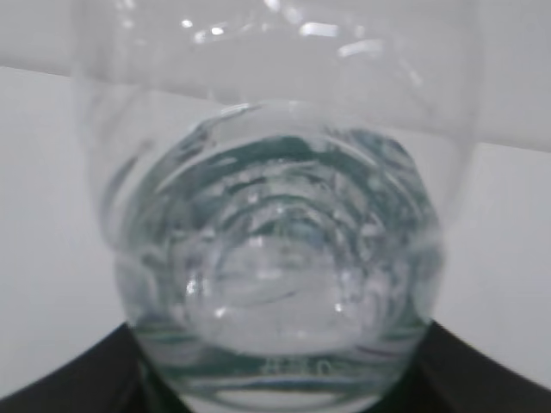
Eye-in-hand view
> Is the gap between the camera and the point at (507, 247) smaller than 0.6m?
Yep.
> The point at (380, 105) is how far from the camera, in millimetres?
It's 476mm away.
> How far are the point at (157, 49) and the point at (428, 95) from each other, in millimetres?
About 305mm, straight-line.
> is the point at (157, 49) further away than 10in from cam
Yep.
